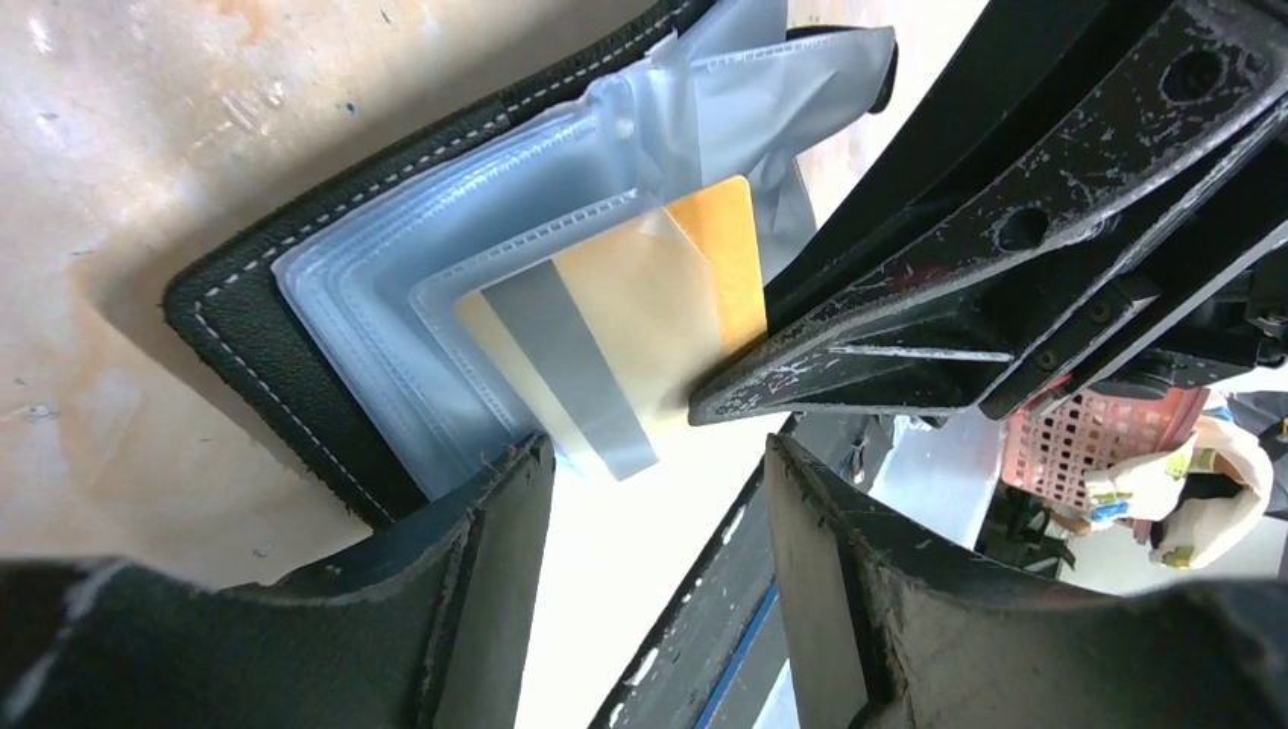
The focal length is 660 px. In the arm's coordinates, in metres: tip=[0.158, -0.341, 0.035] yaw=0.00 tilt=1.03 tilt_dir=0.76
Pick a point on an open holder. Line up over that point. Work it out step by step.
Open holder: pixel (243, 327)
Spot straight below the gripper: (620, 439)
Offset right in the picture ≈ -0.074 m
Offset up in the picture ≈ 0.036 m
Picture right, in the arm's axes = (cos(yaw), sin(yaw)) = (cos(0.00), sin(0.00)) = (1.000, 0.000)
Picture up, in the arm's axes = (-sin(yaw), cos(yaw)) = (0.000, 1.000)
Move = offset right * picture right + offset up * picture up = -0.074 * (1.000, 0.000) + 0.036 * (0.000, 1.000) = (-0.074, 0.036) m
Target = tip + move = (0.158, -0.341) + (-0.074, 0.036) = (0.084, -0.305) m
Distance to move = sqrt((-0.074)^2 + 0.036^2) = 0.082 m
Lined up to begin with (within 0.02 m)? 0.082 >= 0.02, so no
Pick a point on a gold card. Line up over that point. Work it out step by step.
Gold card: pixel (638, 327)
Spot straight below the gripper: (620, 439)
Offset right in the picture ≈ -0.005 m, ignoring height (the point only appears right of the landing spot because of the viewpoint)
Offset up in the picture ≈ 0.028 m
Picture right, in the arm's axes = (cos(yaw), sin(yaw)) = (cos(0.00), sin(0.00)) = (1.000, 0.000)
Picture up, in the arm's axes = (-sin(yaw), cos(yaw)) = (0.000, 1.000)
Move = offset right * picture right + offset up * picture up = -0.005 * (1.000, 0.000) + 0.028 * (0.000, 1.000) = (-0.005, 0.028) m
Target = tip + move = (0.158, -0.341) + (-0.005, 0.028) = (0.153, -0.313) m
Distance to move = sqrt((-0.005)^2 + 0.028^2) = 0.028 m
Lined up to begin with (within 0.02 m)? 0.028 >= 0.02, so no
